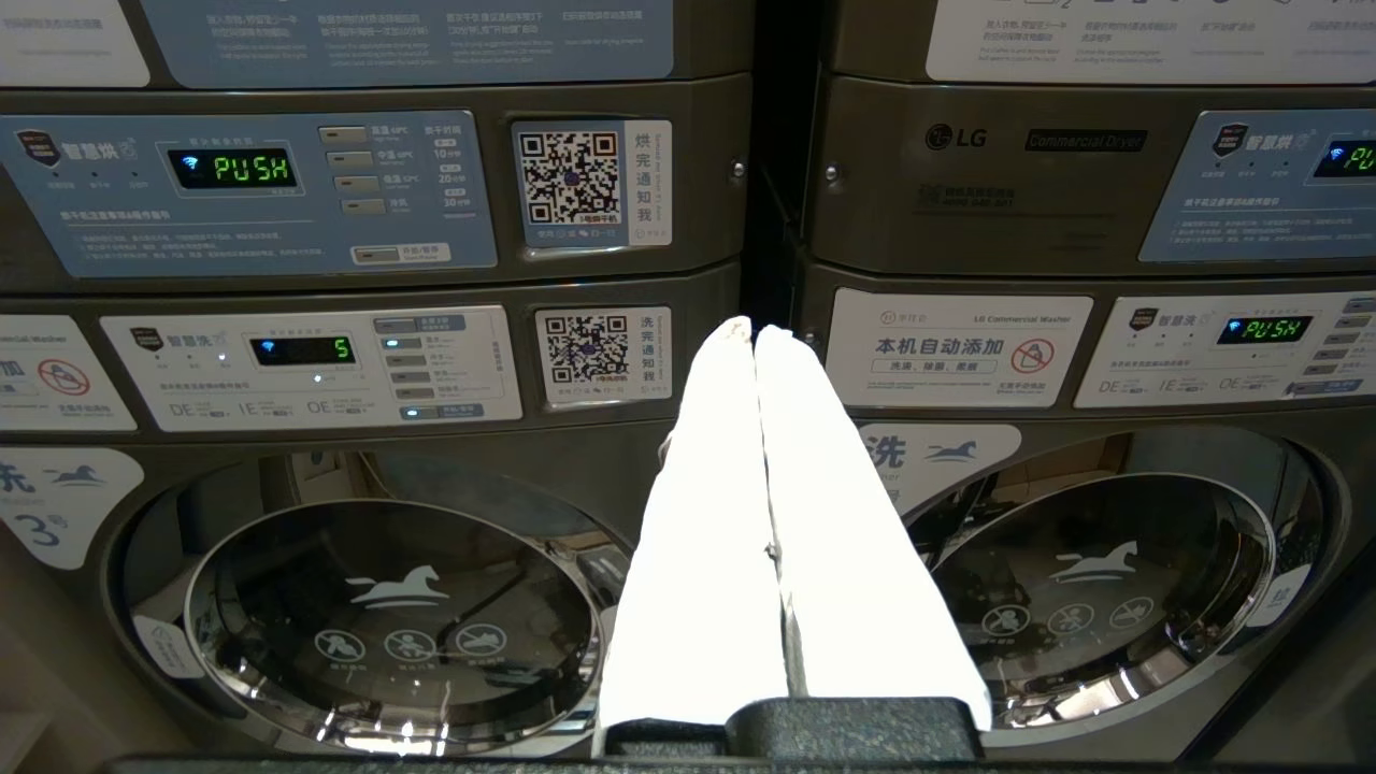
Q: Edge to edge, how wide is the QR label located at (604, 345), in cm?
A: around 10.0 cm
